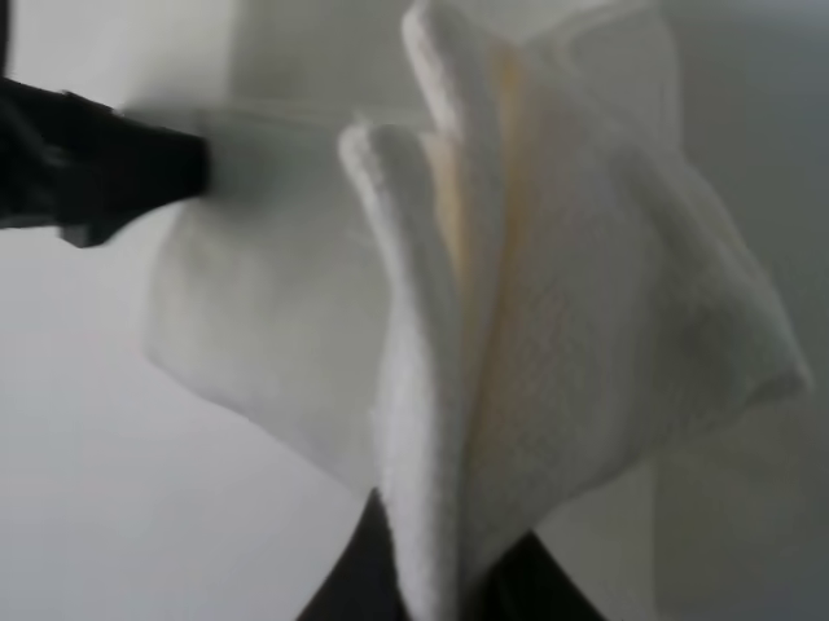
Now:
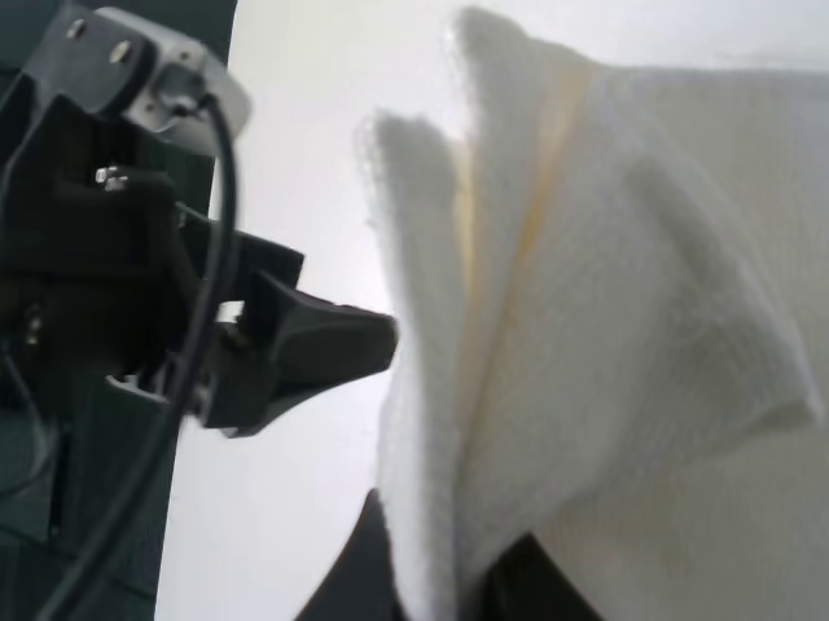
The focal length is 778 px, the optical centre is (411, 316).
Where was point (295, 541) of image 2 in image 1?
out of view
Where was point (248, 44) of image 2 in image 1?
out of view
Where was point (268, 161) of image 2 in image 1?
out of view
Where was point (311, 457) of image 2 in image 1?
out of view
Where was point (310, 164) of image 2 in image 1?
out of view
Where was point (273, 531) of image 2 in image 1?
out of view
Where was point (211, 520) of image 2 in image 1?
out of view
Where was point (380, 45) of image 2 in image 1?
out of view
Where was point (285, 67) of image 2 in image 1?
out of view
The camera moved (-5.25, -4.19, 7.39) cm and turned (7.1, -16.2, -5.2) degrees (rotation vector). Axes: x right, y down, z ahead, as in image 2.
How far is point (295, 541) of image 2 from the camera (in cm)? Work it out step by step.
Match in image 1: out of view, so can't triangulate
Estimated depth: about 46.2 cm
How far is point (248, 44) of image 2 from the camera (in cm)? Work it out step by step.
Match in image 1: out of view, so can't triangulate
Estimated depth: about 54.4 cm
